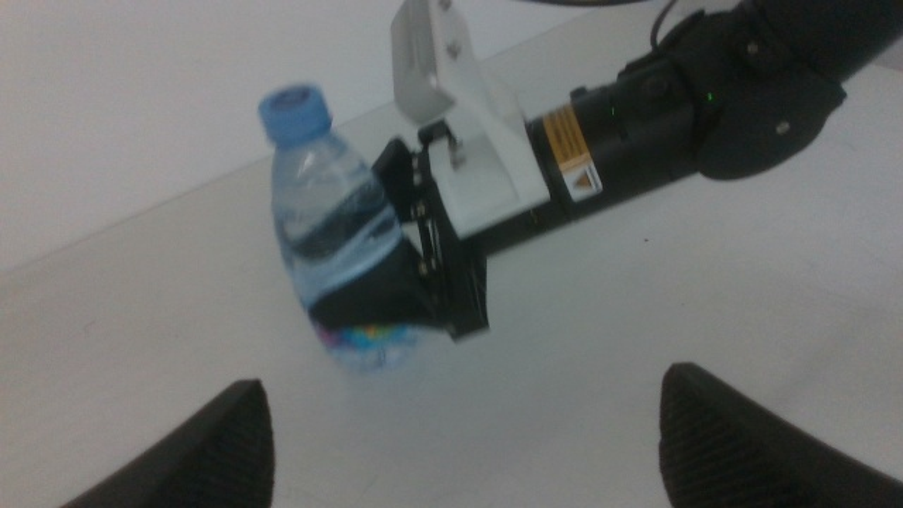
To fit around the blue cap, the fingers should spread 2.9 cm.
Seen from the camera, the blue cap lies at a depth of 28.0 cm.
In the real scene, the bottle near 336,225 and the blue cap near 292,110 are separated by 5.3 cm, point to point.
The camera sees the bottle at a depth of 28.9 cm.
